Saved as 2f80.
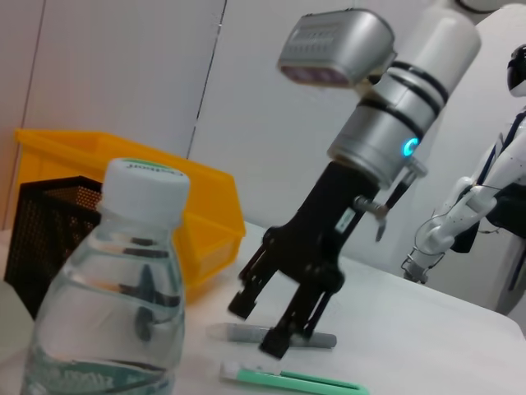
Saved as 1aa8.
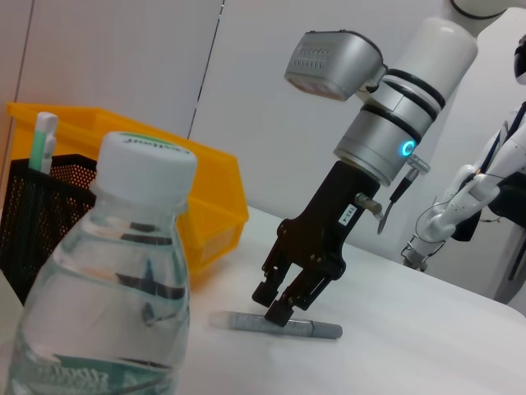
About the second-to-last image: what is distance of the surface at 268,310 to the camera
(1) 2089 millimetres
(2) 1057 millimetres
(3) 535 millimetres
(3) 535 millimetres
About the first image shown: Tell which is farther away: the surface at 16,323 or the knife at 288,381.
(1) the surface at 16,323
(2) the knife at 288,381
(2) the knife at 288,381
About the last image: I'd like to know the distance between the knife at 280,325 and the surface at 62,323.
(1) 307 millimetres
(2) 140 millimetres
(1) 307 millimetres
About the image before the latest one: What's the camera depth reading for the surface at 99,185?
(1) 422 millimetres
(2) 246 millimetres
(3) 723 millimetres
(1) 422 millimetres
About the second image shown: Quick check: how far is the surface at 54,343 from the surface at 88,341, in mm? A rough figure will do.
10 millimetres
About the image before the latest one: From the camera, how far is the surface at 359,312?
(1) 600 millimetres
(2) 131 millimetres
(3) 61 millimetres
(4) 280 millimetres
(1) 600 millimetres
